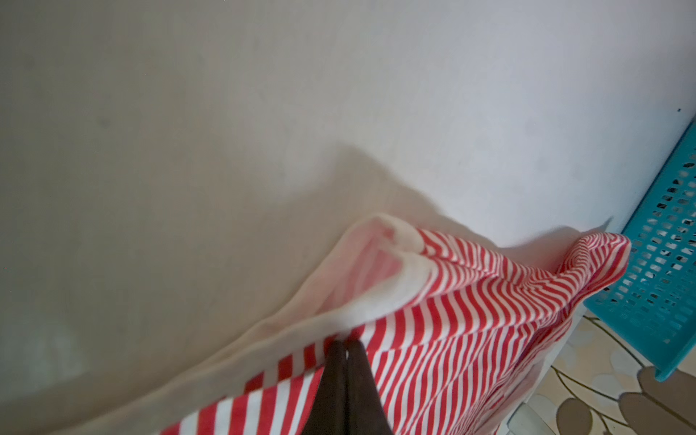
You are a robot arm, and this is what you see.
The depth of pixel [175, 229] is 53 mm.
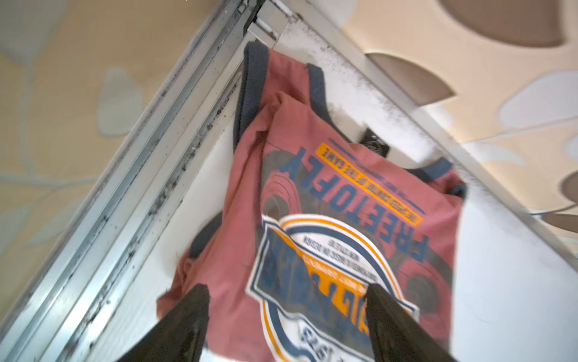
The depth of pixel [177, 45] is 190 mm.
